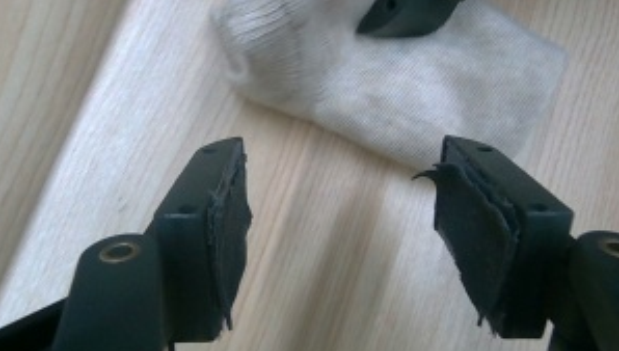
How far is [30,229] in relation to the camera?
0.127m

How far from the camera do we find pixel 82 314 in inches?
2.27

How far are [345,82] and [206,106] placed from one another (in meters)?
0.042

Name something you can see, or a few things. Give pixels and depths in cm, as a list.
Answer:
- sock [389, 65]: 12.3 cm

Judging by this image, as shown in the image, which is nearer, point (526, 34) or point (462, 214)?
point (462, 214)

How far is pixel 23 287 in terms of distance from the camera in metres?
0.124

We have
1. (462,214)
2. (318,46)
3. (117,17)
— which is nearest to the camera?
(462,214)

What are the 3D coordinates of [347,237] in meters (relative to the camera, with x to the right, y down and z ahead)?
(0.011, 0.018, 0.130)

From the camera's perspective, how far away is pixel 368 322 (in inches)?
4.95

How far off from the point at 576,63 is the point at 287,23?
96 mm

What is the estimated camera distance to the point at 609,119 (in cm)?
14.0

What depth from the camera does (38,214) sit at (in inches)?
5.01

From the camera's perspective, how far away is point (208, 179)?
0.279ft

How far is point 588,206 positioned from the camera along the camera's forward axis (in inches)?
5.29

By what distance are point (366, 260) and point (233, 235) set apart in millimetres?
52

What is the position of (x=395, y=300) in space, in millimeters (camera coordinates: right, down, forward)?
(24, 35, 127)

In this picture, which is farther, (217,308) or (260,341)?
(260,341)

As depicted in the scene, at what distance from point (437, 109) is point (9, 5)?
5.21 inches
